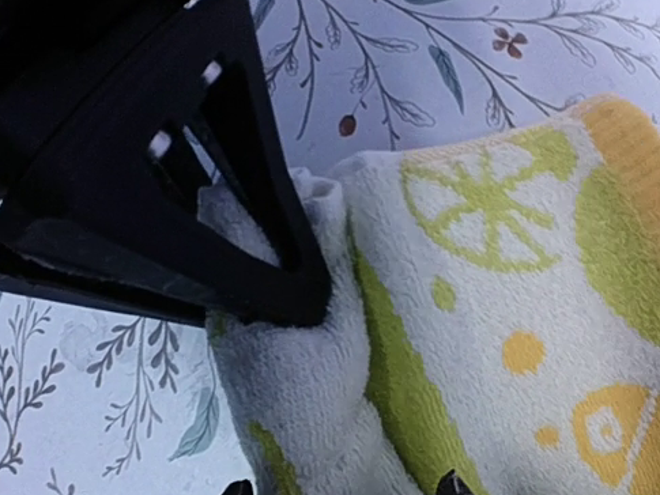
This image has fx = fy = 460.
depth to the surface at (312, 370) = 10.4 centimeters.
estimated depth of the surface at (60, 333) = 14.4 centimeters.
the surface at (554, 110) camera depth = 14.0 centimeters.
the surface at (636, 441) depth (from camera) = 9.8 centimeters.
